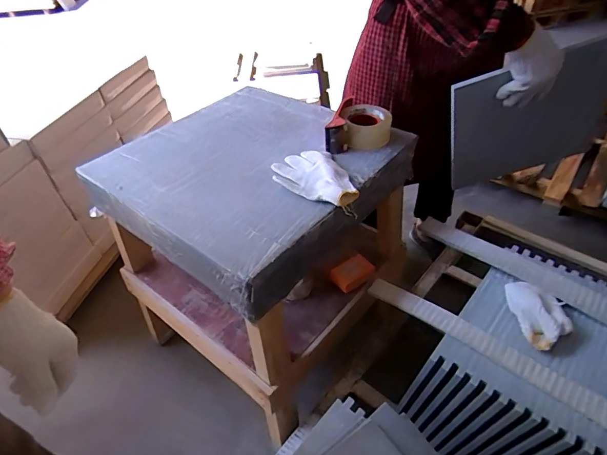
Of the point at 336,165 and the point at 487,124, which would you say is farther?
the point at 487,124

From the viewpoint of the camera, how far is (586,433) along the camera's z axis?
54.0 centimetres

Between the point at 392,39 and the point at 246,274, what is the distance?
0.643 metres

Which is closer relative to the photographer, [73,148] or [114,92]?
[73,148]

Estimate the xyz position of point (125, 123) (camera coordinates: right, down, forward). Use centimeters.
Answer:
(-64.5, -37.7, 146.9)

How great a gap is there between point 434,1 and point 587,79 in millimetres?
320

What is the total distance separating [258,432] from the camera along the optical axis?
1014 millimetres

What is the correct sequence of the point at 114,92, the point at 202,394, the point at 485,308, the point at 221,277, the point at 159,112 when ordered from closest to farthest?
the point at 221,277, the point at 485,308, the point at 202,394, the point at 114,92, the point at 159,112

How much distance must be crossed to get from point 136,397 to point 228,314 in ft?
1.376

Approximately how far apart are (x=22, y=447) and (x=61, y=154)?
2.694ft

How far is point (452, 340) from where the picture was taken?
0.654m

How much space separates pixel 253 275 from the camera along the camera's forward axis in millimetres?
578

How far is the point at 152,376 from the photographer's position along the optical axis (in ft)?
3.651

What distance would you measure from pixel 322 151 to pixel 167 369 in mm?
766

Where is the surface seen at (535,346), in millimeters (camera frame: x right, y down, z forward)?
(364, 187, 634)

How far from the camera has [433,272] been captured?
3.994ft

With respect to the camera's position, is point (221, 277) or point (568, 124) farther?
point (568, 124)

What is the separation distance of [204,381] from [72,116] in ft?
3.032

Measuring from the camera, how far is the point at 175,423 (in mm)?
1028

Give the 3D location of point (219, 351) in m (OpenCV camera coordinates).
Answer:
(-0.173, 0.256, 0.833)

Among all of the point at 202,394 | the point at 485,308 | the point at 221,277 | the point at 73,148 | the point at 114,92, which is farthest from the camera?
the point at 114,92

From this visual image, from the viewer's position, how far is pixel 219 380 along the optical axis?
3.652 ft

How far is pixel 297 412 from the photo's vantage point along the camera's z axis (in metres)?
0.864
